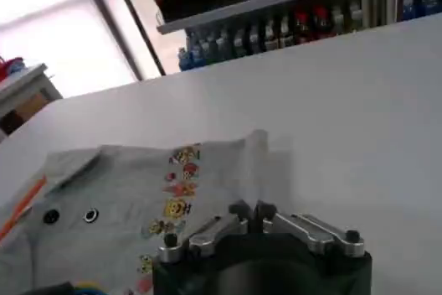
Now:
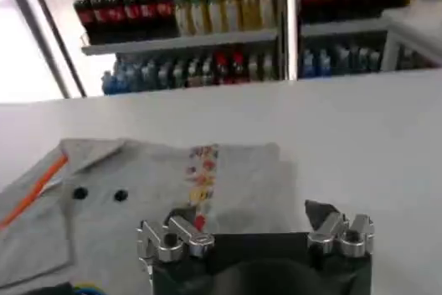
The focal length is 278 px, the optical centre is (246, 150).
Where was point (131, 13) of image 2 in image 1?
out of view
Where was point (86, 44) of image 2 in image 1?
[161, 23]
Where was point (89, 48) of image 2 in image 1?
[164, 26]
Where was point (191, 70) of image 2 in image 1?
[268, 34]
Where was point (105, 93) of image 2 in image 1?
[182, 70]
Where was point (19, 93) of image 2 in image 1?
[102, 83]
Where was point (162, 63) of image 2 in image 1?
[235, 31]
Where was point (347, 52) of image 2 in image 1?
out of view
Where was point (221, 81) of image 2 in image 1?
[302, 40]
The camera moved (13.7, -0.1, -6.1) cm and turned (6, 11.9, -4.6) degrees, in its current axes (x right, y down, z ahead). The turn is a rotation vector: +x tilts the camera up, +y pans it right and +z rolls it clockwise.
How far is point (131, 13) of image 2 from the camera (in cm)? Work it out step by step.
Same point in image 1: out of view, so can't triangulate
Depth by eye: about 117.4 cm
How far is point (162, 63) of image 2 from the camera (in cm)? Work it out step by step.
Same point in image 1: (235, 31)
Lens distortion: small
Corrected for the turn = (235, 31) rotated by (-6, -11.9, 4.6) degrees = (186, 59)
Shift in x = 186 - 162 = 24 px
Pixels from centre = 186 - 246 = -60 px
Depth = (focal length * move right - pixels from centre * move ahead) / shift = (278 * 13.7 - (-60) * (-6.1)) / 24 = (3808.6 - 366) / 24 = 3442.6 / 24 = 143.4 cm
